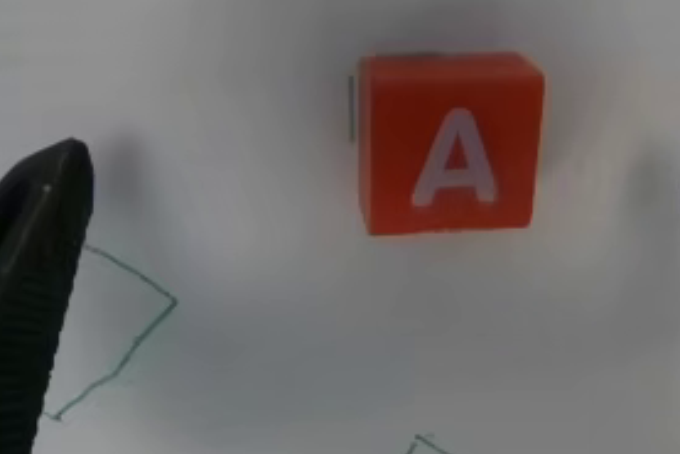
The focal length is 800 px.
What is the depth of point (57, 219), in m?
0.112
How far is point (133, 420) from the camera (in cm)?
17.1
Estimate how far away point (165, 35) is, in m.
0.138
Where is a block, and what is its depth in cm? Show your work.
Position in the image: (452, 143)
Edge pixels: (359, 143), (538, 143)
Span in the image = 538 − 359 = 179 px
Actual span ≈ 3.1 cm
Depth = focal length × actual span / span in the image = 800 × 3.1 / 179 = 13.9 cm
